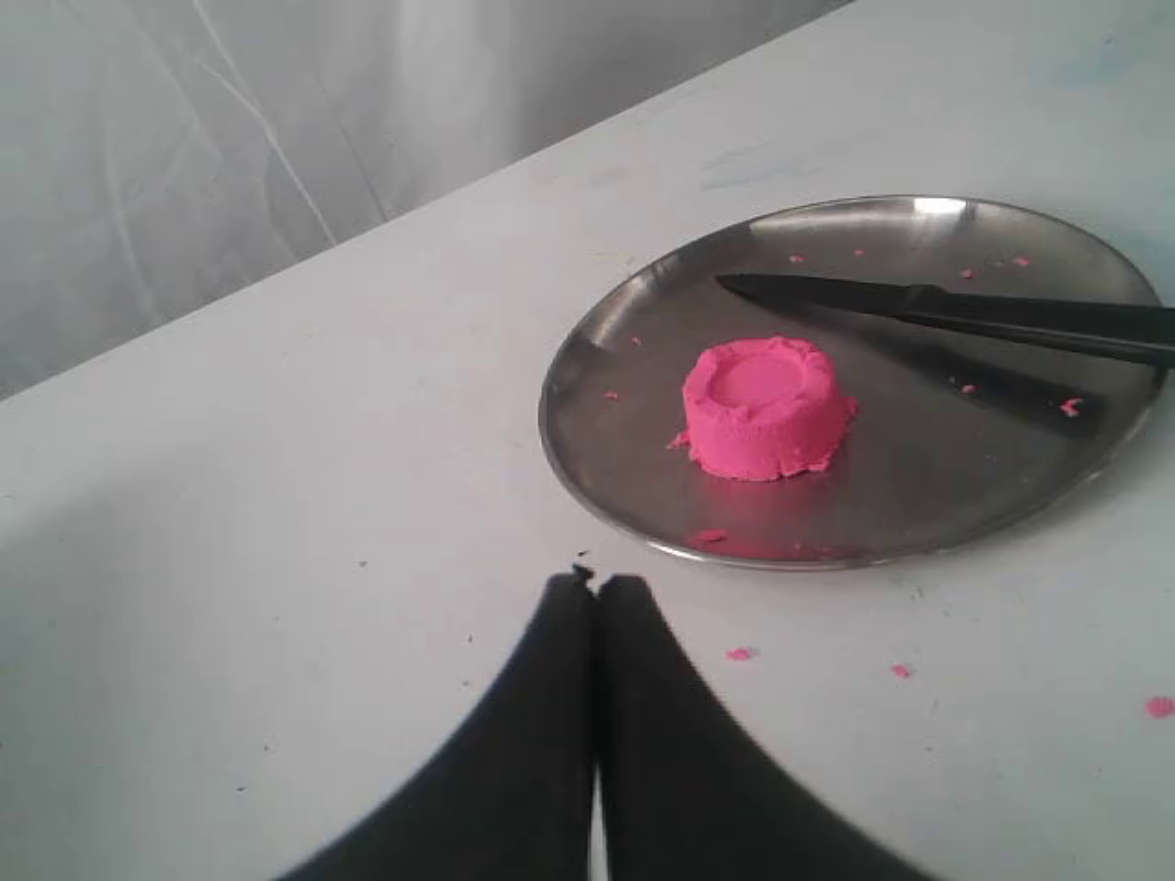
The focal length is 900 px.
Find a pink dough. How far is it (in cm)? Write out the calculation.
Location: (768, 406)
Edge pixels: (683, 393), (849, 425)
Size in the image = √((849 - 683)² + (425 - 393)²) = 169 px
Real size ≈ 6.7 cm
Depth = focal length × real size / size in the image = 900 × 6.7 / 169 = 35.7 cm
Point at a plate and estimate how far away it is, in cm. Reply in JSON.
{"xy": [606, 459], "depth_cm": 39.3}
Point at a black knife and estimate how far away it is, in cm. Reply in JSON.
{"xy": [955, 316], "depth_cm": 36.9}
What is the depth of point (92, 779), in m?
0.345
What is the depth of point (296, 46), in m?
0.745
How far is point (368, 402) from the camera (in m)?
0.511
